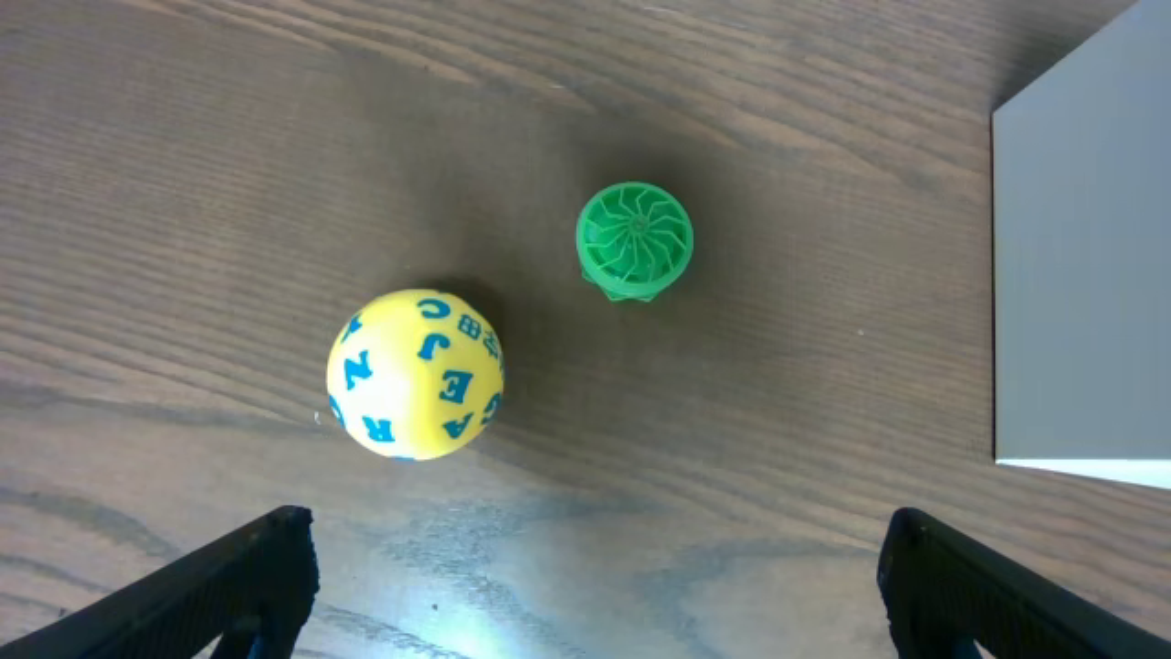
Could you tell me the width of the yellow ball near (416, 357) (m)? 0.061 meters
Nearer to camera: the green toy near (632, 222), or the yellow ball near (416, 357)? the yellow ball
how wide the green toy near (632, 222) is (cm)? 5.0 centimeters
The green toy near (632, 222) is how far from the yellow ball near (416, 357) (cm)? 11.0 centimeters
